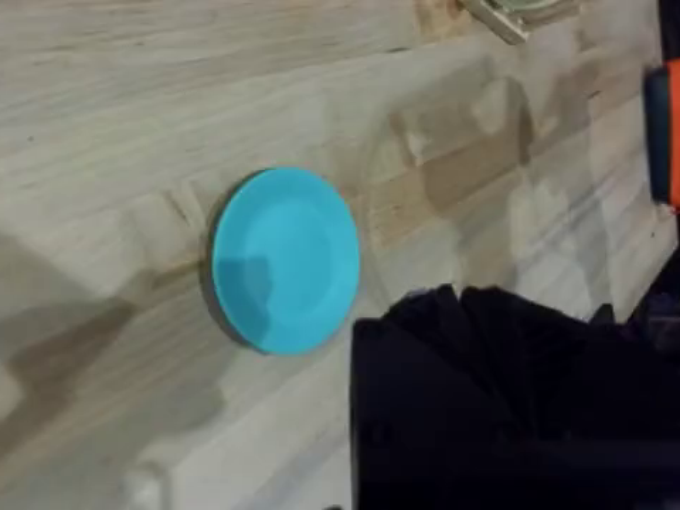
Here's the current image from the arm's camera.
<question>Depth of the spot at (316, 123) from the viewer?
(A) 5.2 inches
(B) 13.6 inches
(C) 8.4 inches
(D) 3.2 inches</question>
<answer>B</answer>
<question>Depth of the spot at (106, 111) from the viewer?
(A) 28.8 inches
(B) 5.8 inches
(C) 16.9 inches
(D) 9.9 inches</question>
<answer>D</answer>
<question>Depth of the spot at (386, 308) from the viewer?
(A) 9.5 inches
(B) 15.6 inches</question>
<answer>B</answer>
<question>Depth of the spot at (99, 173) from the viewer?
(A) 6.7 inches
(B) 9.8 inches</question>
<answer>B</answer>
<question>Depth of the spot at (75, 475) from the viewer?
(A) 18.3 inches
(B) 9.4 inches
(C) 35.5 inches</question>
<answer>B</answer>
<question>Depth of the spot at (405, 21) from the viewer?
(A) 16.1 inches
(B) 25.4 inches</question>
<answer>A</answer>
